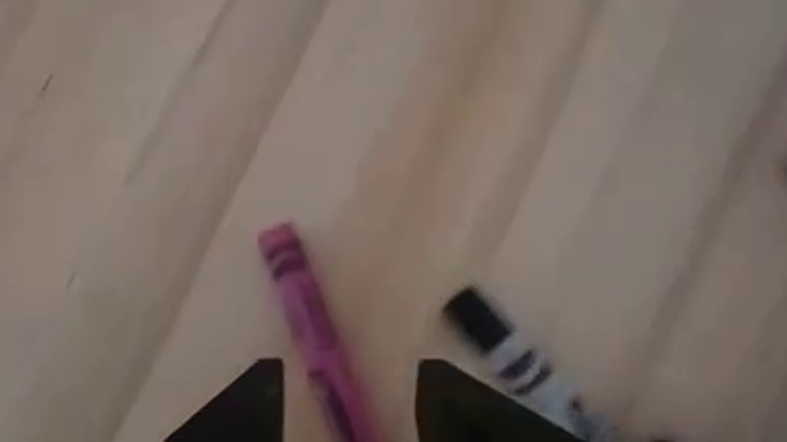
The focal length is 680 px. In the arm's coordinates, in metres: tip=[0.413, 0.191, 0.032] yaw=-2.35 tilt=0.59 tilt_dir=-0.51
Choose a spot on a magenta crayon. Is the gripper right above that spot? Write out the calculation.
Magenta crayon: at (343, 399)
Going straight down, the gripper lands at: (368, 401)
Offset right in the image ≈ -0.004 m
Offset up in the image ≈ 0.000 m
Image right, in the arm's axes = (cos(yaw), sin(yaw)) = (cos(-2.35), sin(-2.35)) = (-0.703, -0.711)
Image up, in the arm's axes = (-sin(yaw), cos(yaw)) = (0.711, -0.703)
Move = offset right × image right + offset up × image up = -0.004 × (-0.703, -0.711) + 0.000 × (0.711, -0.703) = (0.003, 0.003) m
New position = tip + move = (0.413, 0.191) + (0.003, 0.003) = (0.416, 0.194) m
Length of the move = √(0.003² + 0.003²) = 0.004 m
Lined up (within 0.02 m)? 0.004 < 0.02, so yes
